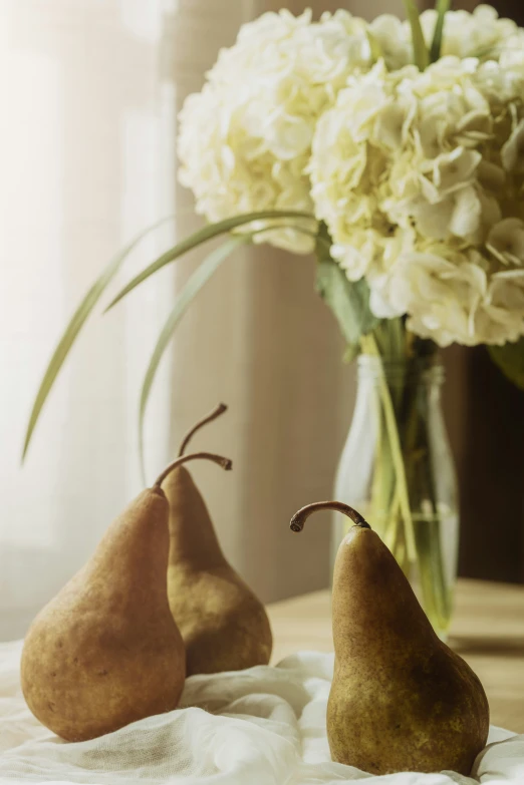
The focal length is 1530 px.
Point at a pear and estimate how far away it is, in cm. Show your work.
Position in the image: (109, 632)
Edges: (69, 740), (188, 455)
Span in the image = sqrt((188 - 69)^2 + (740 - 455)^2) = 309 px
Real span ≈ 13.7 cm
Distance = focal length * real span / span in the image = 1530 * 13.7 / 309 = 67.8 cm
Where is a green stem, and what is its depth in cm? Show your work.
Position in the image: (395, 451)
Edges: (370, 335), (415, 561)
Span in the image = sqrt((415 - 370)^2 + (561 - 335)^2) = 230 px
Real span ≈ 13.1 cm
Distance = focal length * real span / span in the image = 1530 * 13.1 / 230 = 87.1 cm
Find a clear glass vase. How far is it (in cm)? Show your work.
Position in the image: (404, 476)
Edges: (381, 358), (442, 637)
Span in the image = sqrt((442 - 381)^2 + (637 - 358)^2) = 286 px
Real span ≈ 16.4 cm
Distance = focal length * real span / span in the image = 1530 * 16.4 / 286 = 87.7 cm
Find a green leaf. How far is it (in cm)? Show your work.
Position in the image: (76, 330)
Edges: (22, 460), (169, 216)
Span in the image = sqrt((169 - 22)^2 + (460 - 216)^2) = 285 px
Real span ≈ 14.8 cm
Distance = focal length * real span / span in the image = 1530 * 14.8 / 285 = 79.5 cm
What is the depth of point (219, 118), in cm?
86.3
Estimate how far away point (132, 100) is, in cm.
104.9
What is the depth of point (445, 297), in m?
0.793
